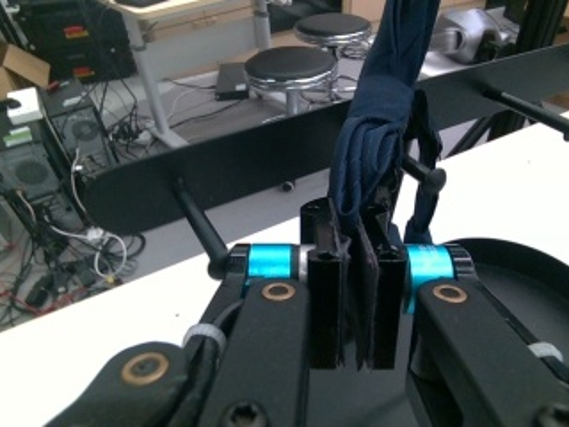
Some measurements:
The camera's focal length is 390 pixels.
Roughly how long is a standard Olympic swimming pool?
An Olympic swimming pool is 50 metres long.

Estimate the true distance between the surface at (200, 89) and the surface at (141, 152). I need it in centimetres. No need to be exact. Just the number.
72

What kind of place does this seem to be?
A cluttered lab or workshop

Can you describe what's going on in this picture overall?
A black gripper with bright blue accents is in front of a dark blue cloth that hangs by a black rack with pegs, above a white table. Behind it is a busy room with round black stools, a desk, computer equipment and tangled cables on the floor.

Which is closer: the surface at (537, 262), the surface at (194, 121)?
surface at (537, 262)

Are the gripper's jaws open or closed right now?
Nearly closed

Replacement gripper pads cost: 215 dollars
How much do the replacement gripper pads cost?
215 dollars

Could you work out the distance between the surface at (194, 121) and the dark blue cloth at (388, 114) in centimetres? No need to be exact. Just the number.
198

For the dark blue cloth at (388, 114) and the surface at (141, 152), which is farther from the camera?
surface at (141, 152)

